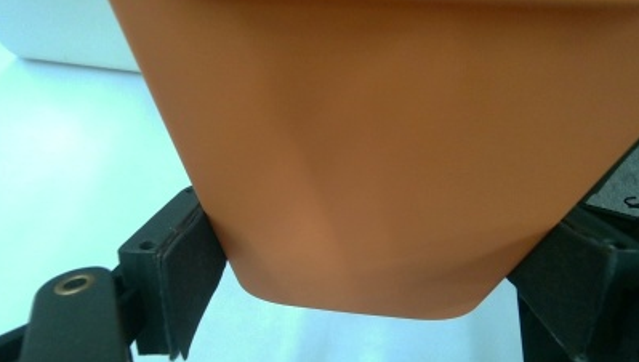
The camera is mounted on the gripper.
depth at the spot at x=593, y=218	66 mm
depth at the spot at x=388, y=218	67 mm
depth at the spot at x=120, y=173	225 mm
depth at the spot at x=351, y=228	70 mm
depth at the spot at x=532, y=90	42 mm
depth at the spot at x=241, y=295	182 mm
